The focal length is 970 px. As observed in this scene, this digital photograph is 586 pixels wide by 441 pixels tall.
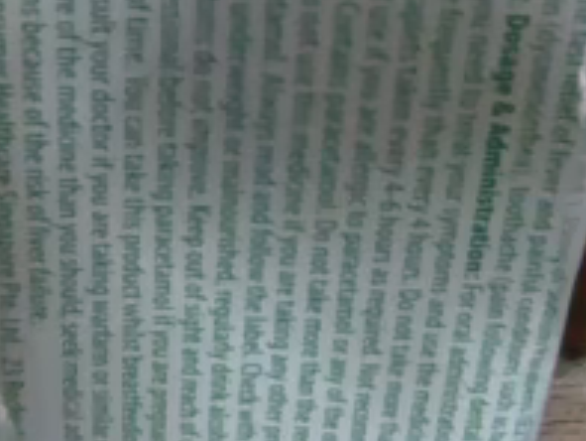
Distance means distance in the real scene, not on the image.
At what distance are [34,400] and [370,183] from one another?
30mm

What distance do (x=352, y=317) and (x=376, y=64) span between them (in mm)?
19

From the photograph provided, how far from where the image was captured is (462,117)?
6.4 centimetres

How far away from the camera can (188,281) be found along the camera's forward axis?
6.9 centimetres

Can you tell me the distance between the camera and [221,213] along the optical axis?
66 millimetres

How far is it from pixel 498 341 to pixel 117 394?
0.093 feet

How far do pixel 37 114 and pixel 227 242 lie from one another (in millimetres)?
16

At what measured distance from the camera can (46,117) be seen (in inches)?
2.44

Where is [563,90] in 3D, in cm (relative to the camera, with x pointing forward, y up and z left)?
(6.4, 0.9, -1.8)

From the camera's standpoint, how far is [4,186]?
0.210 ft

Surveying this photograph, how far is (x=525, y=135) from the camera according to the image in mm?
65

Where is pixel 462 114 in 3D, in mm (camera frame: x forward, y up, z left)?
(64, 7, -11)

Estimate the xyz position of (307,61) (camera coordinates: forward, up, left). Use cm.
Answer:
(6.1, 1.0, -0.1)

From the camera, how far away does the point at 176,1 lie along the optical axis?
59 millimetres

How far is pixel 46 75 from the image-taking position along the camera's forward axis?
61 mm

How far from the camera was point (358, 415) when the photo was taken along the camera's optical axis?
0.076 metres
